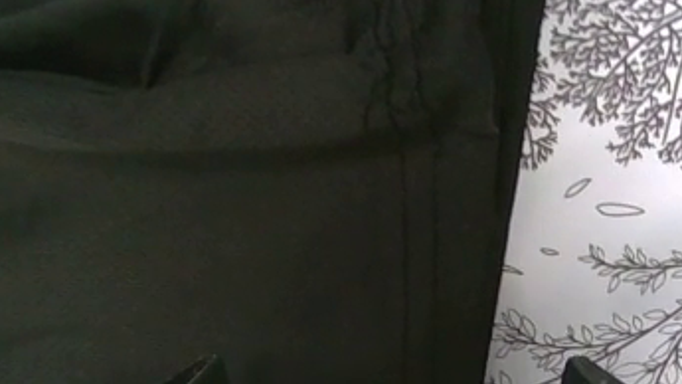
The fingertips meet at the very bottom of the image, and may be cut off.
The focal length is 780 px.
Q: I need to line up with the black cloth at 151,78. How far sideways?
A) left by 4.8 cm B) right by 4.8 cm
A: A) left by 4.8 cm
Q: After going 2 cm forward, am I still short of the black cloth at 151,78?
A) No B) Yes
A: B) Yes
